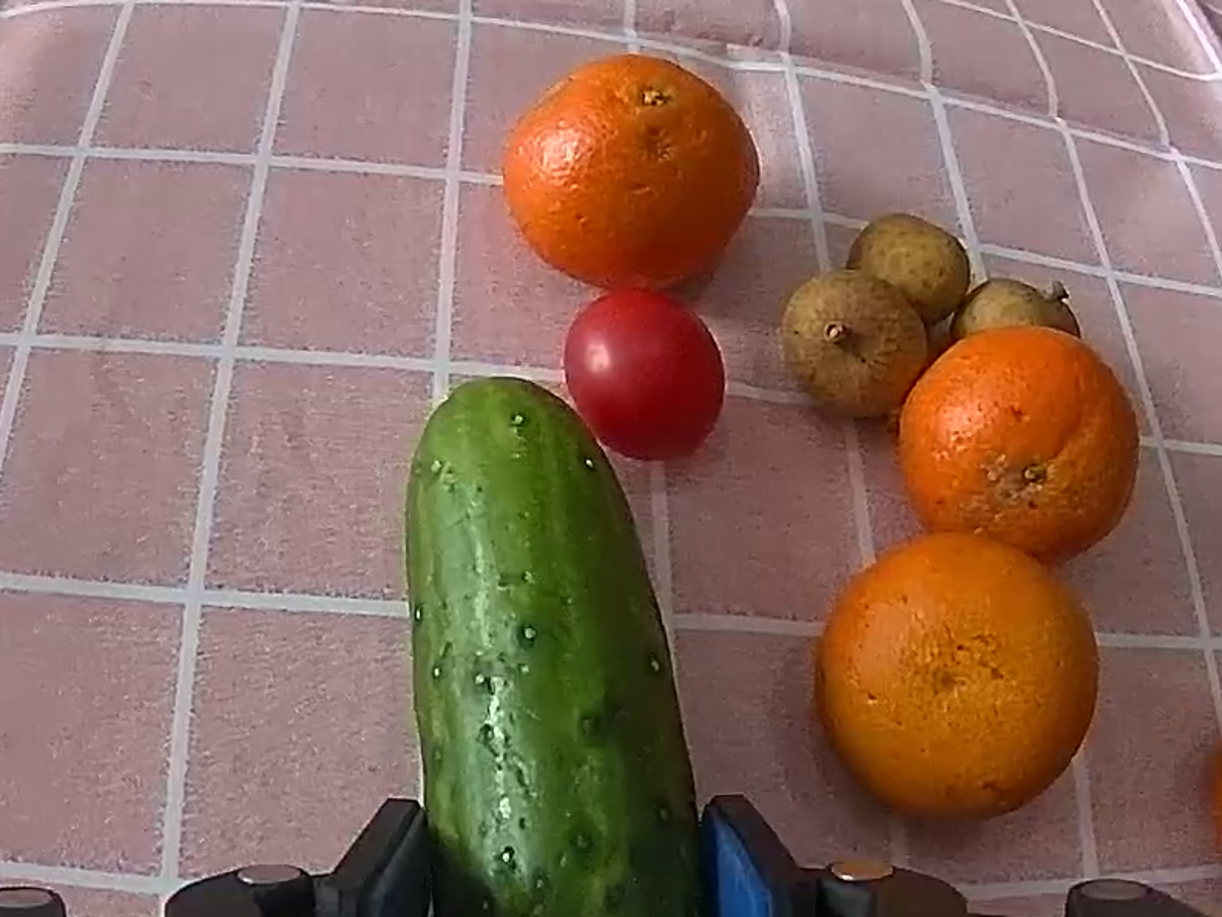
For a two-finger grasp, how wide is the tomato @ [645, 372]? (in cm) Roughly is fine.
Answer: 3 cm.
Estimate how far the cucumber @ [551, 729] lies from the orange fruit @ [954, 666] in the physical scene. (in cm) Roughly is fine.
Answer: 6 cm.
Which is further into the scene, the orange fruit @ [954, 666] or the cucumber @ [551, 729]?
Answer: The orange fruit.
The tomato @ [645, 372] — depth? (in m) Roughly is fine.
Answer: 0.19 m.
